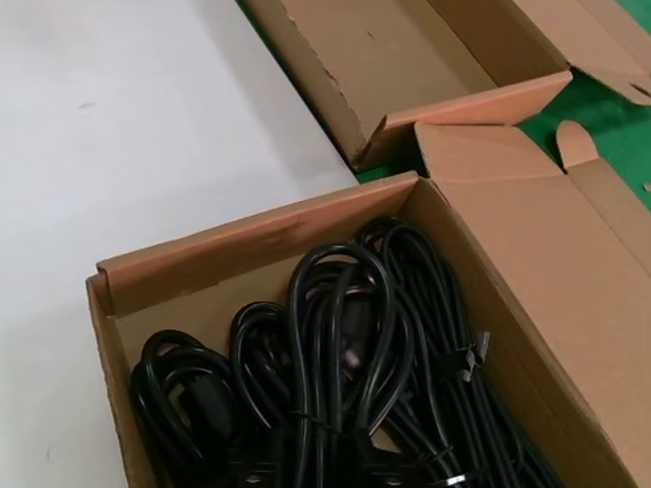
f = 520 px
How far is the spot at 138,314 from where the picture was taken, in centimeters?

It's roughly 26.2 cm from the lens.

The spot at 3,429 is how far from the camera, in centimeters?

Looks like 22.1 cm.

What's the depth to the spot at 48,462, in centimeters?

Its depth is about 22.0 cm.

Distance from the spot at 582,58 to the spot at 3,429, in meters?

They're about 0.465 m apart.

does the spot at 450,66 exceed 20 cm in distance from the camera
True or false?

true

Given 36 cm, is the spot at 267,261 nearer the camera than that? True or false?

true

